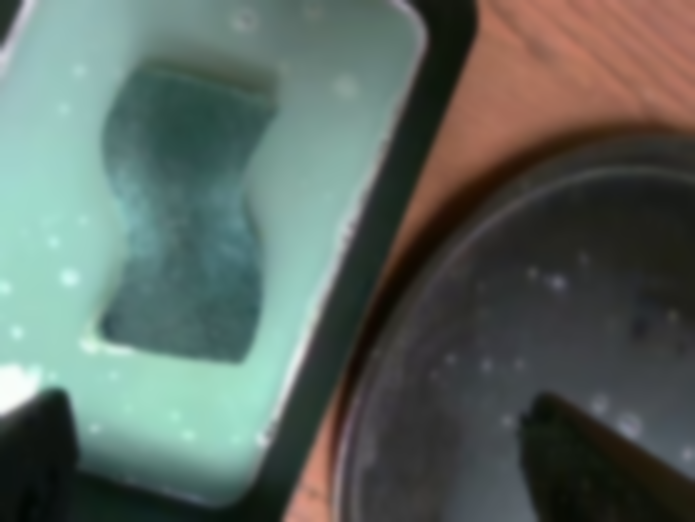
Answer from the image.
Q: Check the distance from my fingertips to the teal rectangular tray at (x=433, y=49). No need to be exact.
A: around 22 centimeters
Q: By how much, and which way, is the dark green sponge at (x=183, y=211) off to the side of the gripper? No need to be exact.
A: 5 centimeters left
